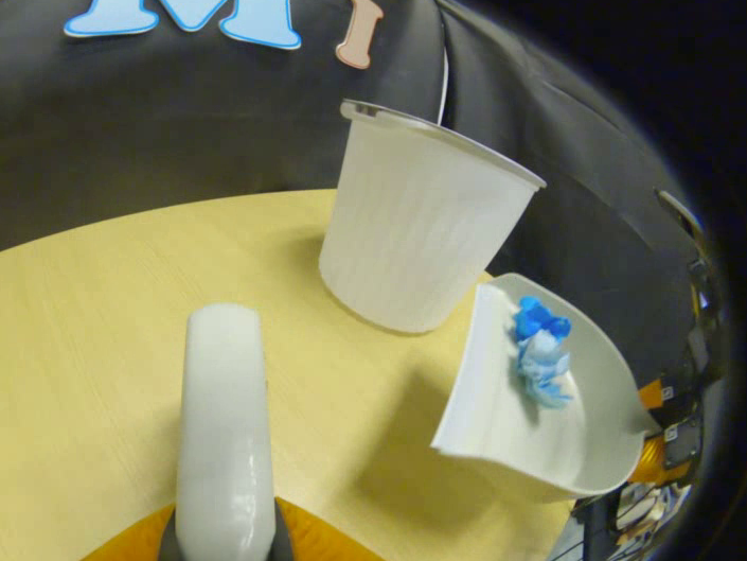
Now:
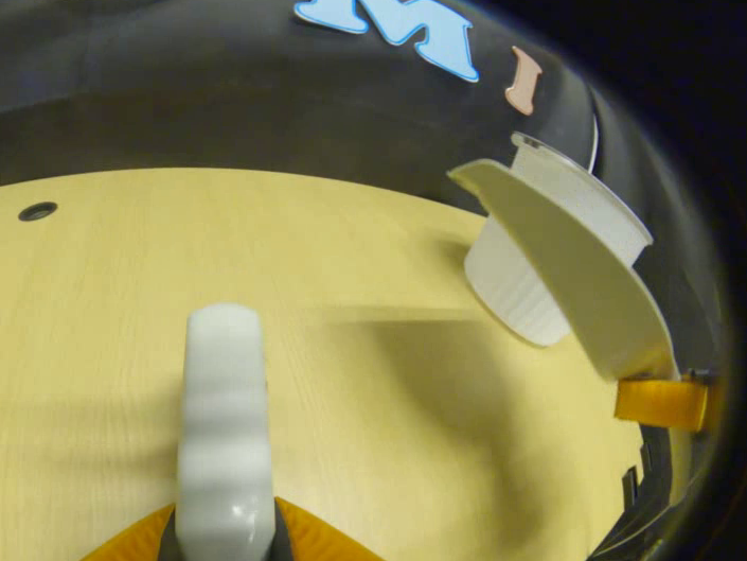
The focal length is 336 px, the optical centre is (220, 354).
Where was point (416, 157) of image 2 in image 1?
[243, 154]
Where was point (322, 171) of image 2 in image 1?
[138, 204]
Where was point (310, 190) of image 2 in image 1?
[127, 234]
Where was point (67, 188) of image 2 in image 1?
out of view
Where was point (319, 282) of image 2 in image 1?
[139, 371]
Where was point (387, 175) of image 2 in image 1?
[214, 183]
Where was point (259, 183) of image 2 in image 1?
[68, 247]
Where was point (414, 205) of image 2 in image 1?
[254, 206]
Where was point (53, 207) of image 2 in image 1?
out of view
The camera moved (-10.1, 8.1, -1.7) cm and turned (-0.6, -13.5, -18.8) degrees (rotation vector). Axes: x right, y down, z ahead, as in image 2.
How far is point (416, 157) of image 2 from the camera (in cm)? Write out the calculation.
Same point in image 1: (243, 154)
Lens distortion: too large to triangulate
Depth by eye ≈ 44.1 cm
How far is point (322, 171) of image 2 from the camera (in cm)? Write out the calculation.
Same point in image 1: (138, 204)
Lens distortion: too large to triangulate
Depth by eye ≈ 47.7 cm
